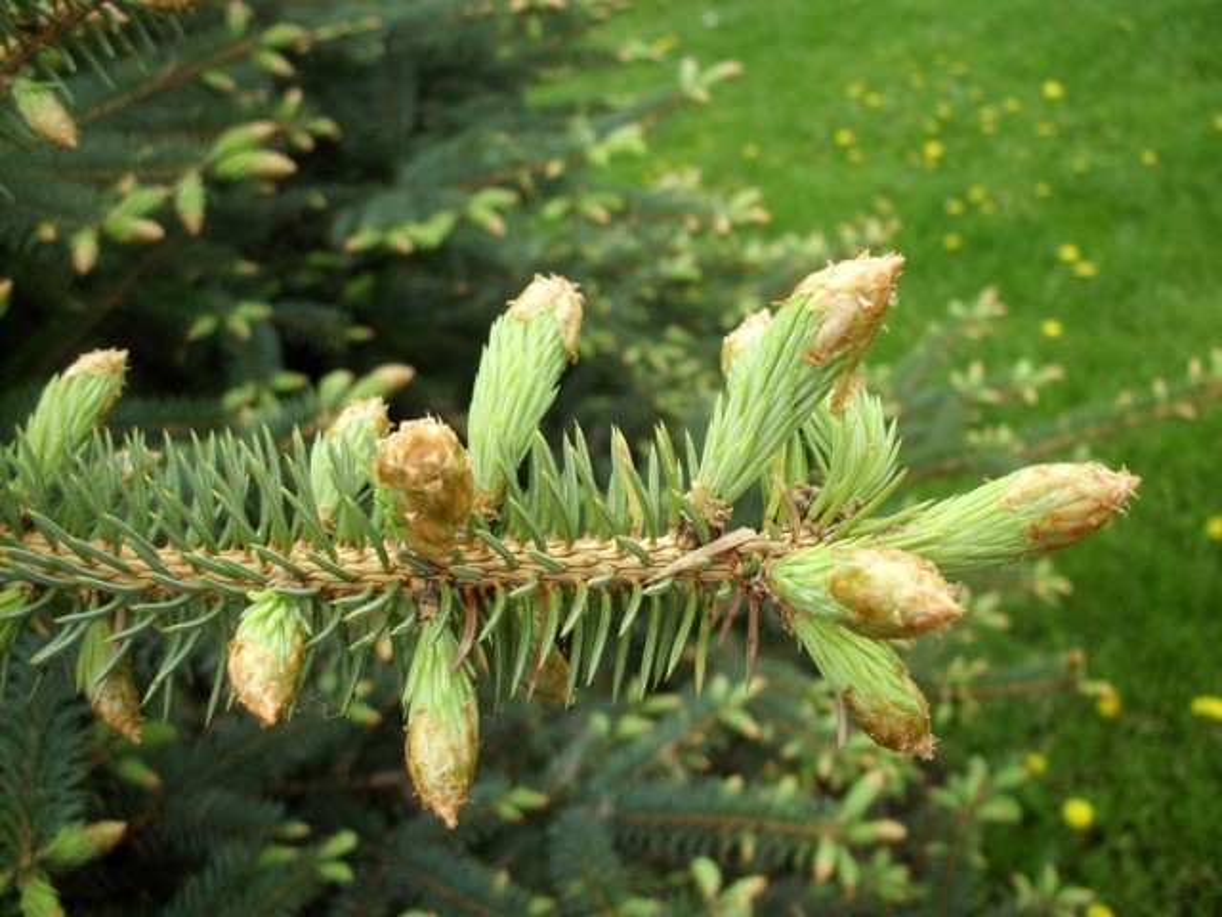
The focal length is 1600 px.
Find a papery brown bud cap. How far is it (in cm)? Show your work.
Position in the image: (1066, 501)
Opposite edges: (1005, 507), (1140, 482)
Size in the image = √((1140 - 1005)² + (507 - 482)²) = 137 px
Actual size ≈ 1.8 cm
Distance = focal length · actual size / size in the image = 1600 · 1.8 / 137 = 21.0 cm
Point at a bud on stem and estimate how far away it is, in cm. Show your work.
Position in the image: (793, 373)
Opposite edges: (694, 503), (890, 255)
Size in the image = √((890 - 694)² + (503 - 255)²) = 316 px
Actual size ≈ 4.3 cm
Distance = focal length · actual size / size in the image = 1600 · 4.3 / 316 = 21.8 cm
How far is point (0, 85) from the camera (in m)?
0.26
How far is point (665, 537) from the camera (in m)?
0.23
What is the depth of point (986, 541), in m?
0.21
